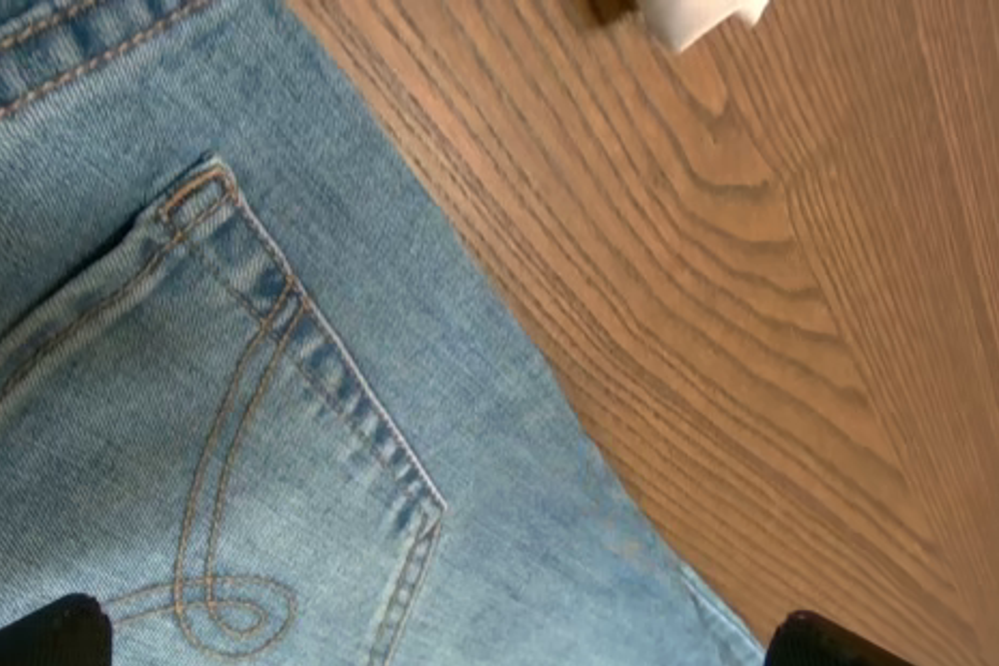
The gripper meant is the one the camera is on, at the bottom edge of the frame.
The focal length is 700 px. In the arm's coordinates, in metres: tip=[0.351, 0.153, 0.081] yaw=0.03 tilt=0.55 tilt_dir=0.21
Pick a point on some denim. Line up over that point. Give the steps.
Denim: pixel (155, 385)
Going straight down, the gripper lands at: (243, 412)
Offset right in the image ≈ -0.019 m
Offset up in the image ≈ 0.011 m
Image right, in the arm's axes = (cos(yaw), sin(yaw)) = (cos(0.03), sin(0.03)) = (1.000, 0.030)
Image up, in the arm's axes = (-sin(yaw), cos(yaw)) = (-0.030, 1.000)
Move = offset right · image right + offset up · image up = -0.019 · (1.000, 0.030) + 0.011 · (-0.030, 1.000) = (-0.019, 0.010) m
Goal = tip + move = (0.351, 0.153) + (-0.019, 0.010) = (0.332, 0.163) m
Distance to move = √((-0.019)² + 0.010²) = 0.021 m
Lined up already (within 0.02 m)? 0.021 ≥ 0.02, so no
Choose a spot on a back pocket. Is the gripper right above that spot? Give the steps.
Back pocket: pixel (162, 465)
Going straight down, the gripper lands at: (243, 412)
Offset right in the image ≈ -0.020 m
Offset up in the image ≈ -0.009 m
Image right, in the arm's axes = (cos(yaw), sin(yaw)) = (cos(0.03), sin(0.03)) = (1.000, 0.030)
Image up, in the arm's axes = (-sin(yaw), cos(yaw)) = (-0.030, 1.000)
Move = offset right · image right + offset up · image up = -0.020 · (1.000, 0.030) + (-0.009) · (-0.030, 1.000) = (-0.020, -0.010) m
Goal = tip + move = (0.351, 0.153) + (-0.020, -0.010) = (0.331, 0.143) m
Distance to move = √((-0.020)² + (-0.010)²) = 0.022 m
Lined up (within 0.02 m)? 0.022 ≥ 0.02, so no
